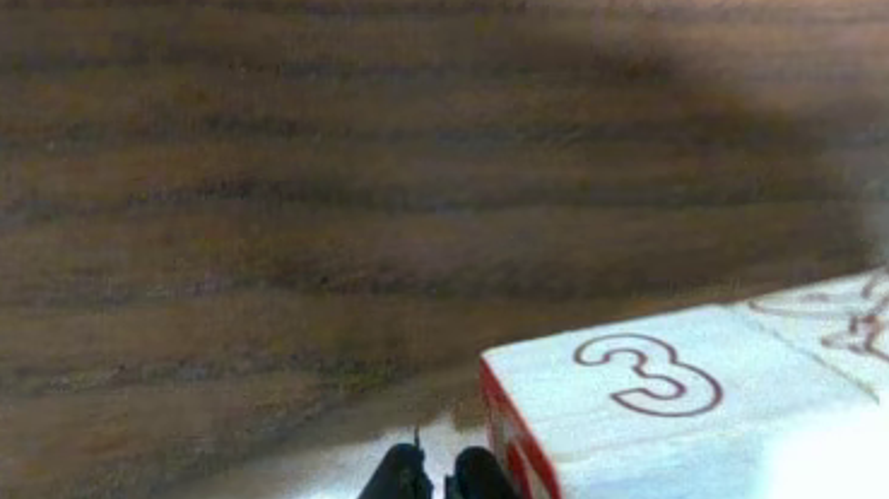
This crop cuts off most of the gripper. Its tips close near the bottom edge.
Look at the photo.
you're the gripper. is the block at <846, 459> less than 4 in from your fingertips? Answer yes or no. Answer: Yes
